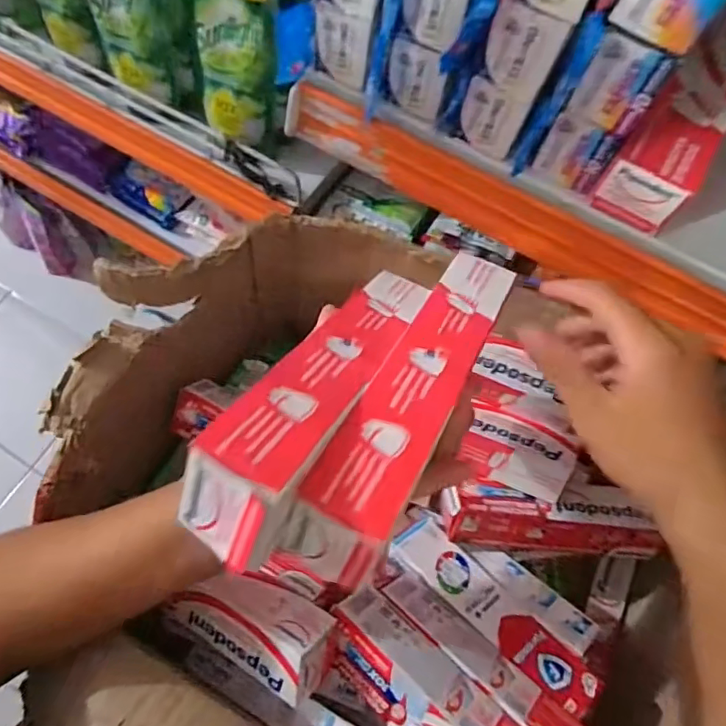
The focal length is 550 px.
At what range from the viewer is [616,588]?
1.592 feet

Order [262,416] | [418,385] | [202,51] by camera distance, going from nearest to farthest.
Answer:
1. [262,416]
2. [418,385]
3. [202,51]

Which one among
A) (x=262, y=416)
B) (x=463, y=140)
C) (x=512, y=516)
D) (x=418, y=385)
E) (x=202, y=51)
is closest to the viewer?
(x=262, y=416)

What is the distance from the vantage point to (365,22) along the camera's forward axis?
0.33 metres

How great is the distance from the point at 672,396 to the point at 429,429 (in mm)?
122

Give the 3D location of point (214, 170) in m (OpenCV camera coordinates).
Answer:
(-0.143, -0.183, 0.531)

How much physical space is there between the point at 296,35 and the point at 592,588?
485 mm

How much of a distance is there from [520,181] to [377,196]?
211 millimetres

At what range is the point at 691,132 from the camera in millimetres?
329

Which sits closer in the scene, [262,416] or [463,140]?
[262,416]

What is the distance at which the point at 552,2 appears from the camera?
27.4 centimetres

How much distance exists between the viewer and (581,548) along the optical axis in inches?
16.89

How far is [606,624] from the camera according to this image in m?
0.47

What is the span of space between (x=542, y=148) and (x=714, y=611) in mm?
265

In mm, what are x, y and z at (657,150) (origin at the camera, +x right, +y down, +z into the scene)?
(160, -115, 322)

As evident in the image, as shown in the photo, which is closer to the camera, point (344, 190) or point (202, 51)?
point (202, 51)

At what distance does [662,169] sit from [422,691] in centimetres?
32.2

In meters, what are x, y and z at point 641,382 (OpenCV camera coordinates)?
(0.132, 0.010, 0.272)

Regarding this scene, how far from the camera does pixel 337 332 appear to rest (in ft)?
0.89

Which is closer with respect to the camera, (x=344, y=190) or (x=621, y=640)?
(x=621, y=640)

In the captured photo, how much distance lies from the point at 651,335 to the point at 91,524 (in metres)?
0.31

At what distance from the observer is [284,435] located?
201 millimetres

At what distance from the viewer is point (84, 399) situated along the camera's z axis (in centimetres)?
36.9
